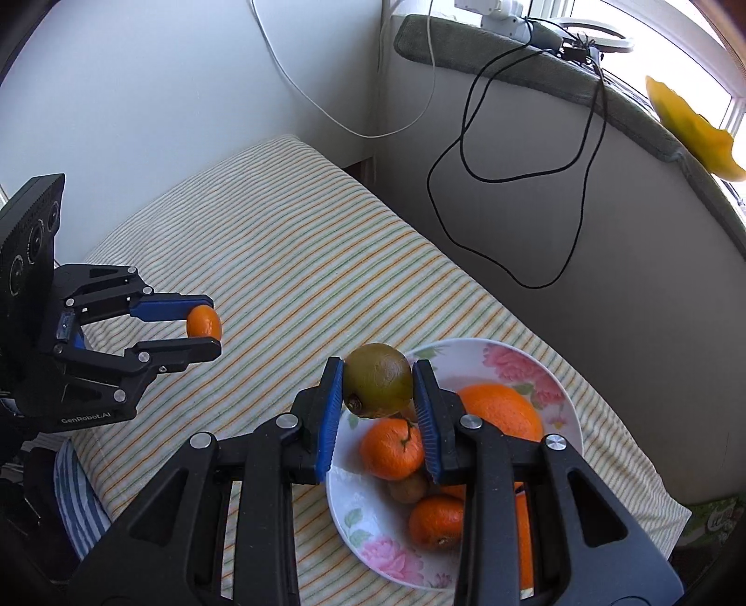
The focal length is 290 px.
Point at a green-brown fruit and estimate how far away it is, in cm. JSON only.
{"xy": [376, 382], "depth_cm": 11.0}
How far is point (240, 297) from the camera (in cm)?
23.4
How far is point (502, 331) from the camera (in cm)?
22.7
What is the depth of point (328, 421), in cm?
8.3
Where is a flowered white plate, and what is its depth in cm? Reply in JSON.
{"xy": [371, 522], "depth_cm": 13.3}
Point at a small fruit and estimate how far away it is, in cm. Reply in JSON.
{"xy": [392, 453], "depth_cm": 13.5}
